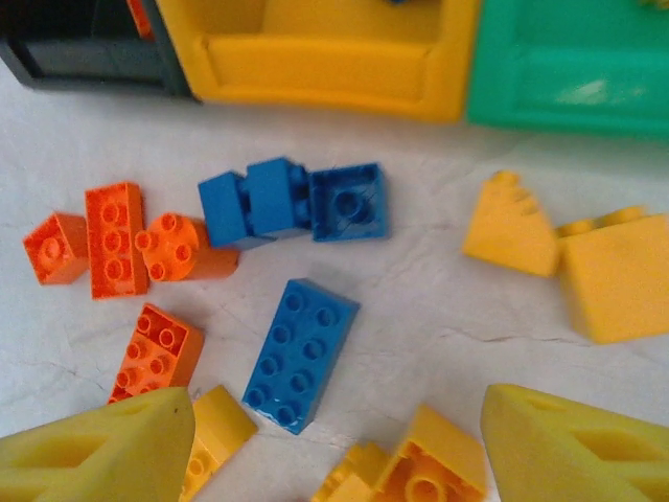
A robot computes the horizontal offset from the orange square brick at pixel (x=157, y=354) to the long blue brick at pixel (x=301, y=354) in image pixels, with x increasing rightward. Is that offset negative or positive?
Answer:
Positive.
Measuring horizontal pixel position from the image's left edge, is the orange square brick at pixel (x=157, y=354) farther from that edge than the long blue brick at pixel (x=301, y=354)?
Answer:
No.
